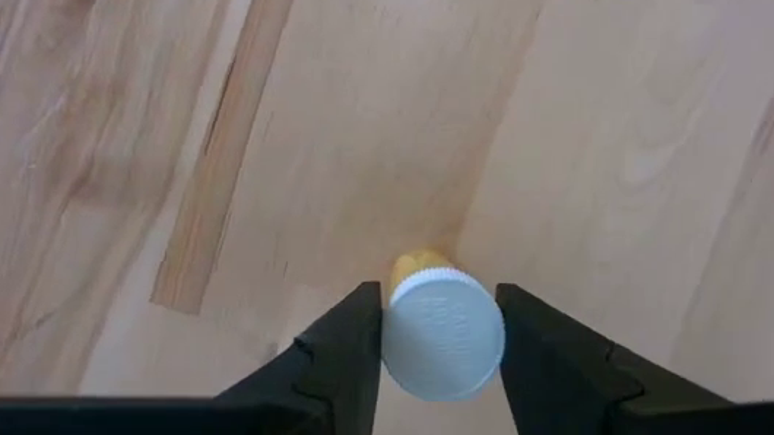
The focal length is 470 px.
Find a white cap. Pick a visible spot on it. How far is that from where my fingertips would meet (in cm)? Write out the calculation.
Where the fingertips would meet: pixel (447, 307), depth ~ 11.0 cm
White cap: pixel (444, 321), depth ~ 9.4 cm
Ahead = object depth - fingertip depth = 9.4 - 11.0 = -1.6 cm
Right of the fingertips ~ -0.2 cm
Down from the fingertips ~ 0.0 cm
Distance = sqrt(ahead**2 + right**2 + down**2) = sqrt((-1.6)**2 + (-0.2)**2 + 0.0**2) = 1.6 cm
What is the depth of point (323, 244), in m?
0.157
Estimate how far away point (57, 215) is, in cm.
14.7
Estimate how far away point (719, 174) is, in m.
0.170
